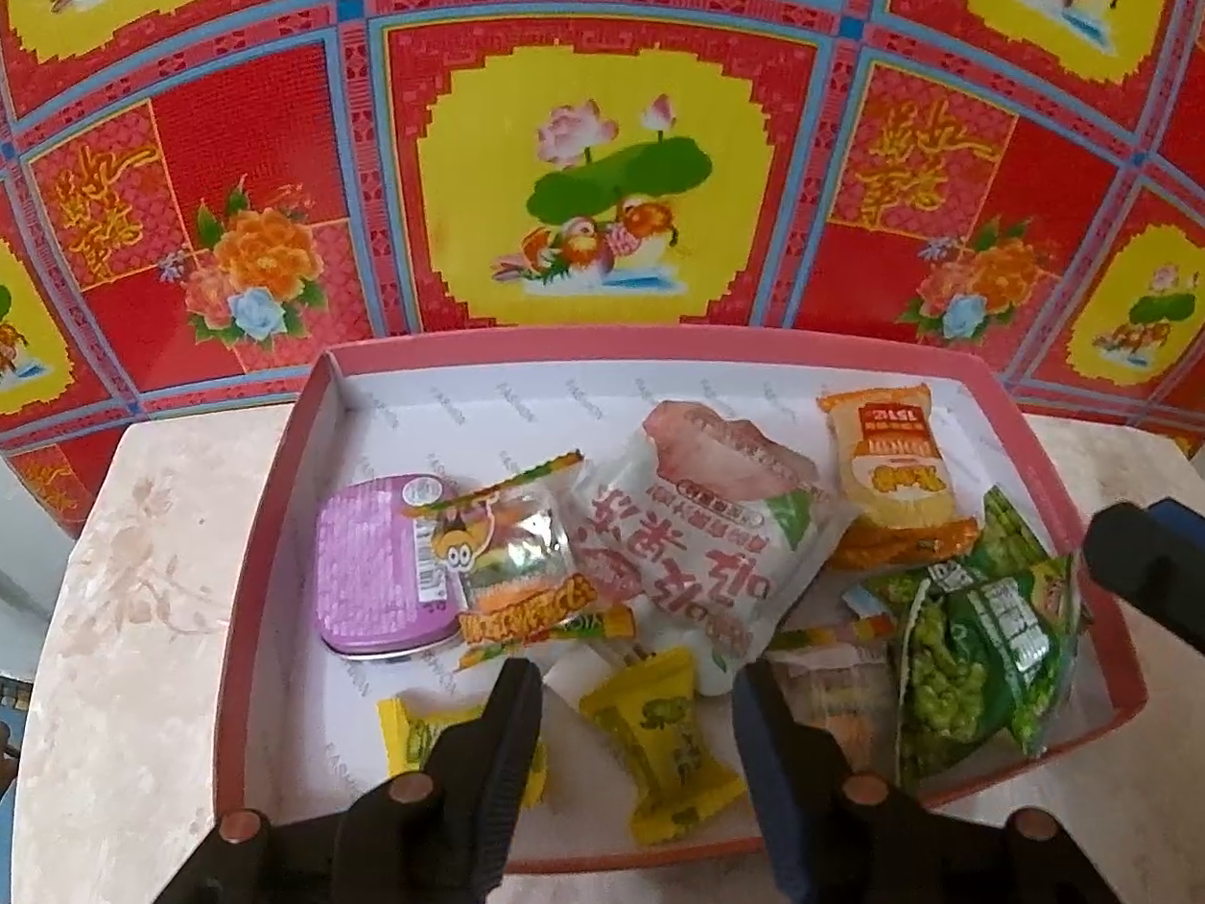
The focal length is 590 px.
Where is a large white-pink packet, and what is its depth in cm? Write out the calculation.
Position in the image: (705, 531)
Endpoints: (602, 462), (804, 590)
Size in pixels = sqrt((804 - 602)^2 + (590 - 462)^2) = 239 px
Real size: about 6.7 cm
Depth = focal length * real size / size in pixels = 590 * 6.7 / 239 = 16.5 cm
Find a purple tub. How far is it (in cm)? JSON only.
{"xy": [369, 571], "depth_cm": 15.6}
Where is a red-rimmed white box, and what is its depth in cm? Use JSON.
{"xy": [273, 540], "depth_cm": 15.5}
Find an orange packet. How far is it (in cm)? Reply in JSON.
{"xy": [897, 473], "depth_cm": 17.9}
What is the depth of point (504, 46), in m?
0.124
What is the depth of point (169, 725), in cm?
13.6
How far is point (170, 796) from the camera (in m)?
0.123
